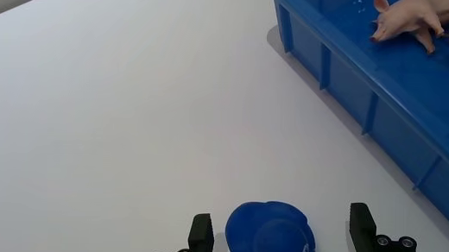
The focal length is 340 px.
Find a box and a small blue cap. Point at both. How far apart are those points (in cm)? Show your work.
Box: pixel (445, 129), depth ≈ 14.6 cm
Small blue cap: pixel (269, 235), depth ≈ 16.0 cm
Offset in the image plane ≈ 9.1 cm
Depth offset = 16.0 - 14.6 = 1.4 cm
Total distance = √(offset in the image plane² + depth offset²) = √(9.1² + 1.4²) = 9.2 cm
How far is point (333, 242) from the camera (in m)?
0.195
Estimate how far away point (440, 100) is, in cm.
23.2
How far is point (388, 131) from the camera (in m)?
0.198
